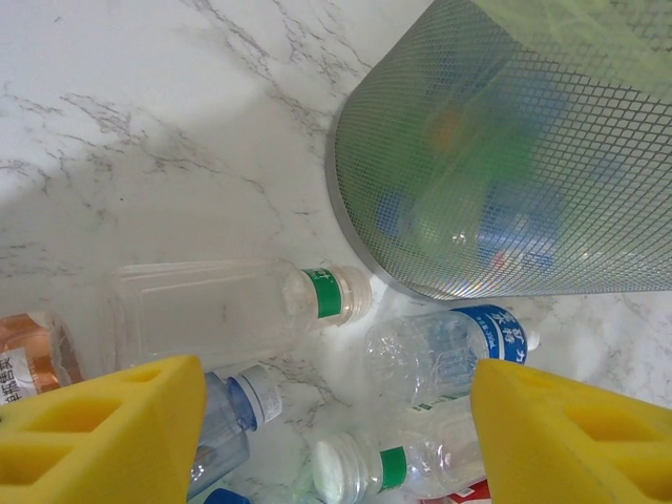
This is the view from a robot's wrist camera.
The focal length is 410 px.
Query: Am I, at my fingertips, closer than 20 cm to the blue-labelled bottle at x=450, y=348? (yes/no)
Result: no
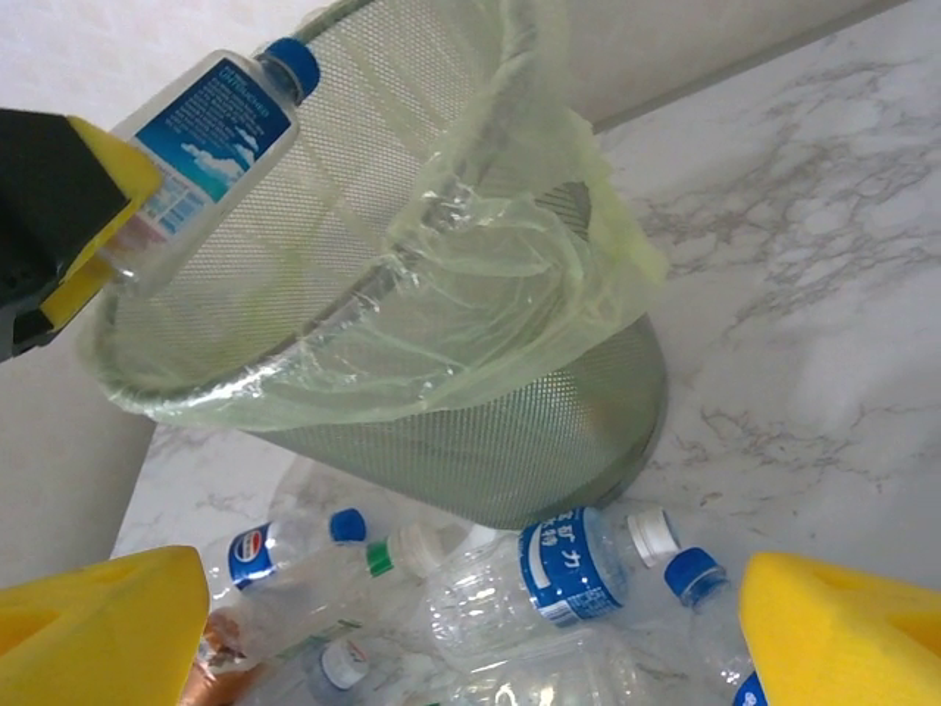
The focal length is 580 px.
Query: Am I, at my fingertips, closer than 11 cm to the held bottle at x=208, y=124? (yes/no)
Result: no
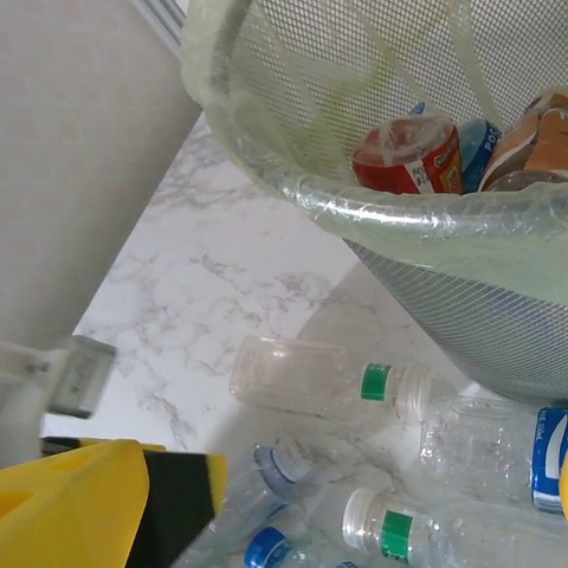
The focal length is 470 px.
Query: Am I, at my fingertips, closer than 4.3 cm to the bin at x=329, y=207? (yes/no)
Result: no
